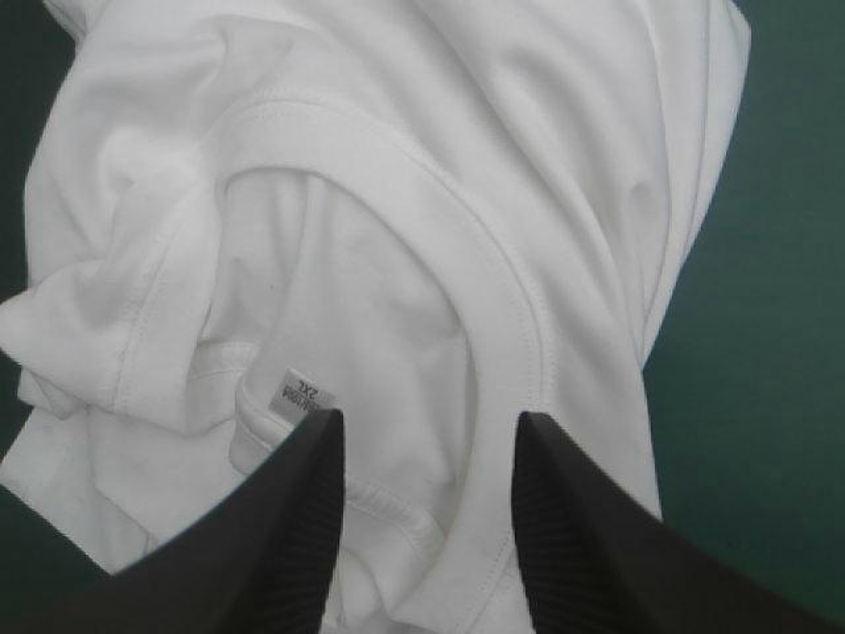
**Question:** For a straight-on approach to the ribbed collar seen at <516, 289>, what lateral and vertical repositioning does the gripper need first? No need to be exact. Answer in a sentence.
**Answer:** Go 24 mm right and 11 mm up.

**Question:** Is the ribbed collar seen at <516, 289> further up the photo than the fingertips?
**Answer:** Yes.

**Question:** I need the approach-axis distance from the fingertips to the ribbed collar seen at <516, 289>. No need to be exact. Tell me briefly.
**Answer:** Around 60 mm forward.

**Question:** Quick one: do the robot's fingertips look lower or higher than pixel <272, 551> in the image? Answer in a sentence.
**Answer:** The robot's fingertips are higher in the image.

